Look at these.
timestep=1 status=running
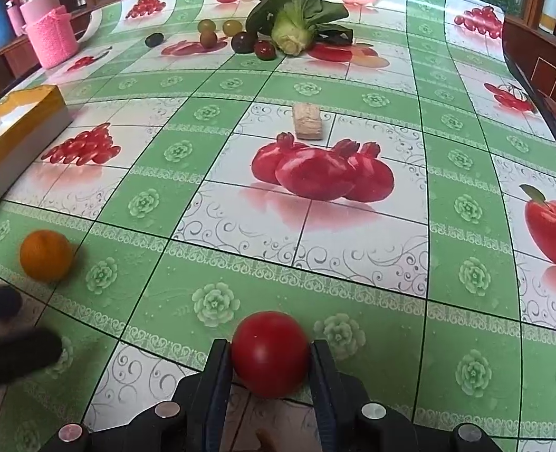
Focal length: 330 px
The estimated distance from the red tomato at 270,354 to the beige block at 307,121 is one hundred forty-seven millimetres.
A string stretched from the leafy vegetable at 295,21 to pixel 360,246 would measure two hundred sixty-six millimetres.
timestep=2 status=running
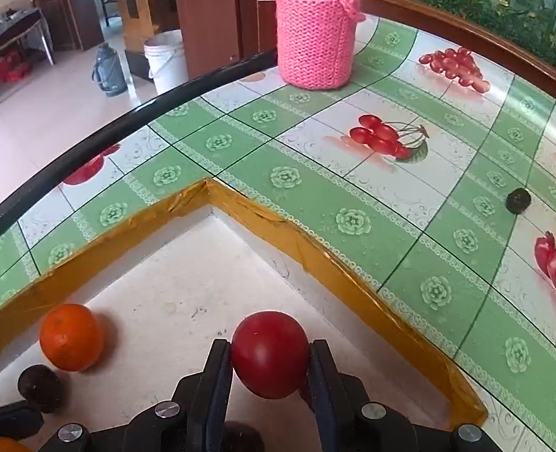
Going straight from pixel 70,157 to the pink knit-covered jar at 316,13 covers two hundred forty-two millimetres.
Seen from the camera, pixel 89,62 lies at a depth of two thousand three hundred sixty millimetres.
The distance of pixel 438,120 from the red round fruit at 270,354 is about two hundred eighty-eight millimetres.
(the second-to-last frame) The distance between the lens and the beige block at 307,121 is one hundred ninety-eight millimetres.
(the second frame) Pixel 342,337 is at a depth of one hundred fifty millimetres.
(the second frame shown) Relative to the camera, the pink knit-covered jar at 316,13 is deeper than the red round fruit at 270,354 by one hundred thirty-six millimetres.
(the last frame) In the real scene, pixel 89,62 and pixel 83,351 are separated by three thousand two hundred six millimetres, point to point.
